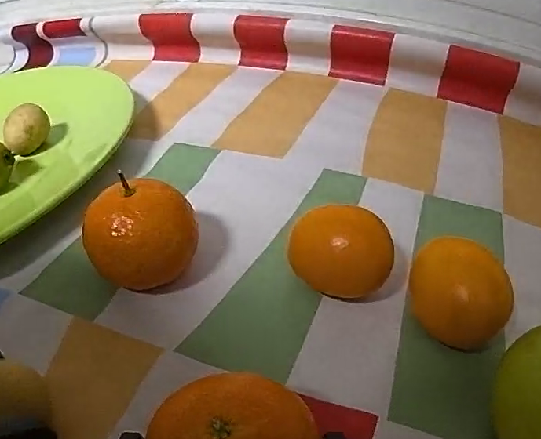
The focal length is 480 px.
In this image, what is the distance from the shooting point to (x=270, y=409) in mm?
98

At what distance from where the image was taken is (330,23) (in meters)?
0.29

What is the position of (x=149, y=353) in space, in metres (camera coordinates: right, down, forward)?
(-0.039, 0.042, 0.147)

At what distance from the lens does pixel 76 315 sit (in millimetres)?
159

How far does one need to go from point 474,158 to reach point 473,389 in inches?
5.50

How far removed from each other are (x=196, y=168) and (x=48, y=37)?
23.9cm

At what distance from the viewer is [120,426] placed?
0.13 m

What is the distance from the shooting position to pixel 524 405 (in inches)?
3.96

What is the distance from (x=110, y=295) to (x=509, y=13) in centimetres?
27.9

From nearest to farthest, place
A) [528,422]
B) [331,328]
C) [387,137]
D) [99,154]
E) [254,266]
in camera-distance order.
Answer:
[528,422] → [331,328] → [254,266] → [99,154] → [387,137]

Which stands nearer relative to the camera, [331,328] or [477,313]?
[477,313]

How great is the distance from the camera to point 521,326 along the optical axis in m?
0.15

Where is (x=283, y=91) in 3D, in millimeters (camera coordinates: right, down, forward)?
(9, -80, 293)

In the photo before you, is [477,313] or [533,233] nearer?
[477,313]

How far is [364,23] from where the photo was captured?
286mm

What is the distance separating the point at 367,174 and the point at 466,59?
0.377 ft

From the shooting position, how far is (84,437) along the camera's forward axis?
0.12m

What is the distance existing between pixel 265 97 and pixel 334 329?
17.4cm

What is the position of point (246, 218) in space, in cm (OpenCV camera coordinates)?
(-1.0, -0.1, 19.8)

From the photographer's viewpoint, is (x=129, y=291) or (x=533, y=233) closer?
(x=129, y=291)

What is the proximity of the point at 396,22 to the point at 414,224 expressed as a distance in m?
0.16

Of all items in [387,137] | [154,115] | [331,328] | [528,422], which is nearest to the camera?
[528,422]

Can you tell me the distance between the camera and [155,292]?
0.547 feet
